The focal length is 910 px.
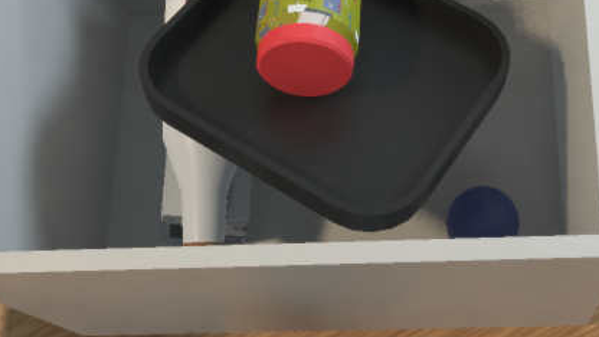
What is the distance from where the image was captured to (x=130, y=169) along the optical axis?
31.21 inches

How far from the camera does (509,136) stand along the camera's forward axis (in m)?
0.74

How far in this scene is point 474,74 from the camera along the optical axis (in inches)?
24.14

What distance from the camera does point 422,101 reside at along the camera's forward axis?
0.60 meters

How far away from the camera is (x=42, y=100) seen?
671mm

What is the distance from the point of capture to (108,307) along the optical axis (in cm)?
63.7

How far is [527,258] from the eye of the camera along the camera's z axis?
0.48m

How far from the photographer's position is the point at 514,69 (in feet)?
2.48
